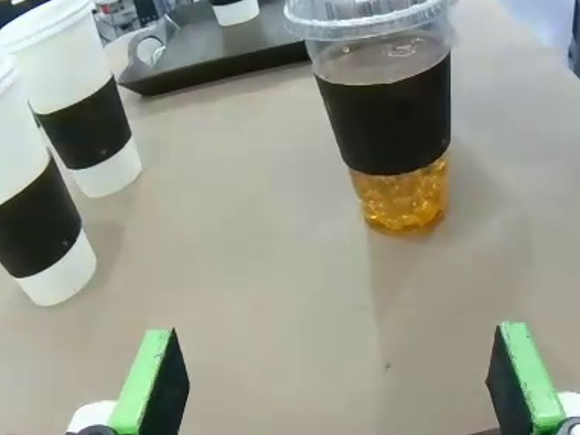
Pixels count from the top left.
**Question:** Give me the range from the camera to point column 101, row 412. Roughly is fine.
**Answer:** 0.11 m

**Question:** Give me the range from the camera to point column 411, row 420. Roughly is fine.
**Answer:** 0.24 m

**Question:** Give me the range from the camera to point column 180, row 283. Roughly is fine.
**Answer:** 0.35 m

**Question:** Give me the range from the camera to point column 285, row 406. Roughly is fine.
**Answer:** 0.26 m

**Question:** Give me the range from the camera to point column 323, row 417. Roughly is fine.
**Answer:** 0.25 m

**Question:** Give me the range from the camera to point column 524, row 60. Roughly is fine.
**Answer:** 0.48 m

